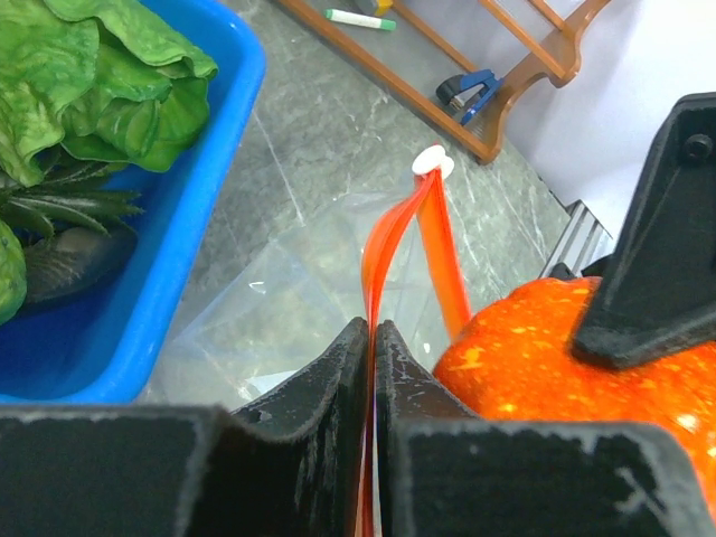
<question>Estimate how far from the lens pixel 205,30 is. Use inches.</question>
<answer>14.1 in</answer>
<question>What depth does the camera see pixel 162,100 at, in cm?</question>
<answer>30.3 cm</answer>
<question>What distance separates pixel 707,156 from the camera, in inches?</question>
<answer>4.9 in</answer>
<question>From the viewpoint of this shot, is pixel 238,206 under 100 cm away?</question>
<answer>Yes</answer>
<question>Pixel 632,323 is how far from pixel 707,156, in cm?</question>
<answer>6.0 cm</answer>
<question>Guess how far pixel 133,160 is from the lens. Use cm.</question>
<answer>31.0 cm</answer>
